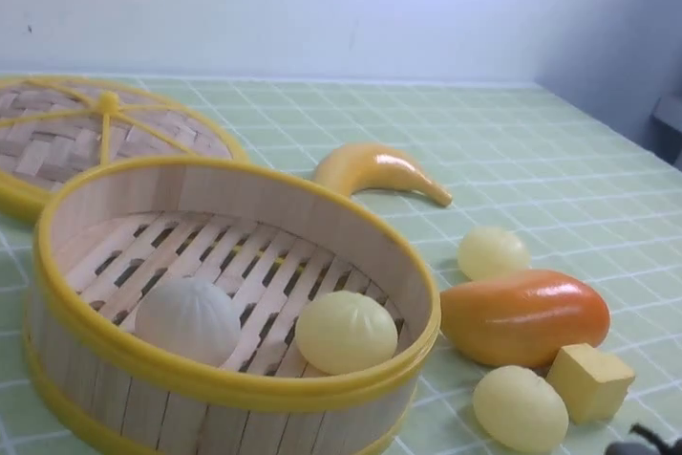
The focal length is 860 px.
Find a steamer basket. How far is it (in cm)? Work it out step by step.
Location: (247, 425)
Edges: (29, 294), (425, 358)
Size in the image = sqrt((425 - 29)^2 + (358 - 294)^2) = 401 px
True size: about 19.7 cm
Distance from the camera = focal length * true size / size in the image = 860 * 19.7 / 401 = 42.2 cm
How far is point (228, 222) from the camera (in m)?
0.553
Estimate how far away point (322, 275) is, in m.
0.535
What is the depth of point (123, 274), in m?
0.474
